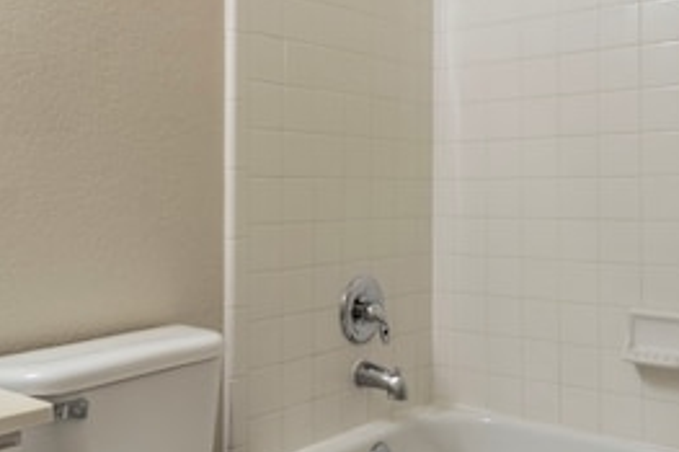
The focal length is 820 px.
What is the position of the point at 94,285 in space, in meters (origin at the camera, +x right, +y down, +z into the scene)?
(-0.44, 0.11, 1.51)

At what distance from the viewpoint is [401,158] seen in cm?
216

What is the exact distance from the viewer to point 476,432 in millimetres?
2100

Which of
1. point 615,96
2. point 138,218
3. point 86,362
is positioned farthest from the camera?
point 615,96

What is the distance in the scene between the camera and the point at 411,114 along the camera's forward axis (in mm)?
2191

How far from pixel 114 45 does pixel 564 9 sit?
1.10 m

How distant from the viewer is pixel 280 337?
6.00ft

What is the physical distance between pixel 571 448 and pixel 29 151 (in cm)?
139

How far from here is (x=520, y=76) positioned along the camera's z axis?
2.09 metres

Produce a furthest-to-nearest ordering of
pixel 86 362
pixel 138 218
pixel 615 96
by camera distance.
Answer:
pixel 615 96 > pixel 138 218 > pixel 86 362

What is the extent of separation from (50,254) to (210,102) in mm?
472

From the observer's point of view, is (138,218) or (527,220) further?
(527,220)

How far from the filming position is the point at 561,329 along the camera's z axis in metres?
2.03

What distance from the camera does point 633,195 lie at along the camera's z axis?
74.9 inches

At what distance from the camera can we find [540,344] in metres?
2.07

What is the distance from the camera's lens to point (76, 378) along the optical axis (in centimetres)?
126

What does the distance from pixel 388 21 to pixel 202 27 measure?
59 centimetres

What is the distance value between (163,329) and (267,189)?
16.1 inches

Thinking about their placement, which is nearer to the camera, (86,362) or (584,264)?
(86,362)

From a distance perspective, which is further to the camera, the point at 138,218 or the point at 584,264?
the point at 584,264

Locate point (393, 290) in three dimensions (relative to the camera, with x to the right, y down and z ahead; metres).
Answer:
(0.14, 0.17, 2.14)

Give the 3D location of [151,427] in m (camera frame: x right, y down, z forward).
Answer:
(-0.31, 0.34, 1.37)

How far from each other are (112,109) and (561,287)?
1.15 meters
